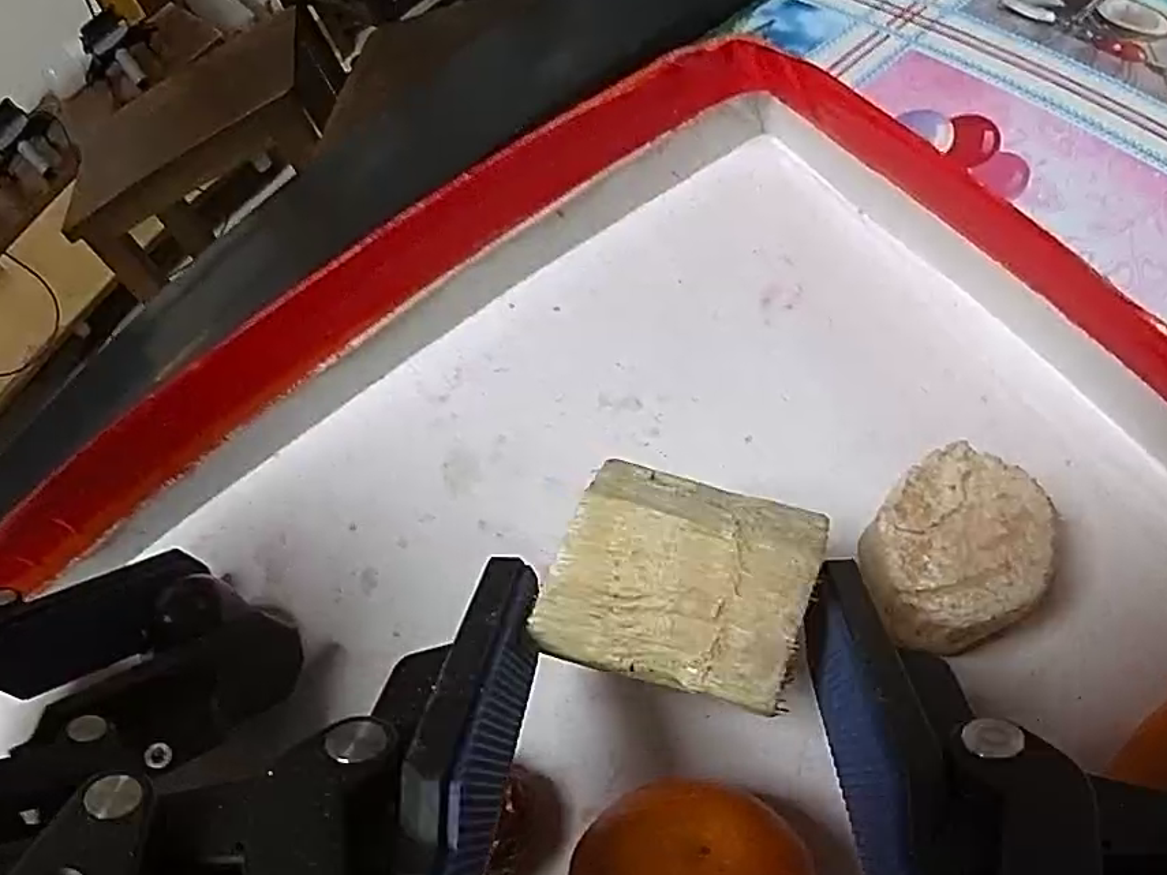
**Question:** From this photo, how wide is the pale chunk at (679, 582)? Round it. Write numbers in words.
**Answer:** Three centimetres.

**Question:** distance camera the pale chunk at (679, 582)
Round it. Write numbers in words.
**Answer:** Eleven centimetres.

